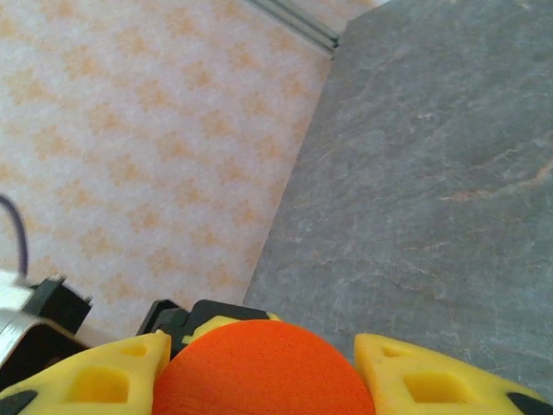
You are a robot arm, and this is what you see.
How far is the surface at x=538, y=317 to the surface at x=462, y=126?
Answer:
20.9 centimeters
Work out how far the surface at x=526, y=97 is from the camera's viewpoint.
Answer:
35.2 centimeters
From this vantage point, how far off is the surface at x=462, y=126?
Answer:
40.5 centimeters
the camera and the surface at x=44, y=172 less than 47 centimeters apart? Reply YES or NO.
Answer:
NO
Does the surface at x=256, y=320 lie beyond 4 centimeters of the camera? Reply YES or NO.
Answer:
YES
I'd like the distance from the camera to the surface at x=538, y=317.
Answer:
28.4 centimeters
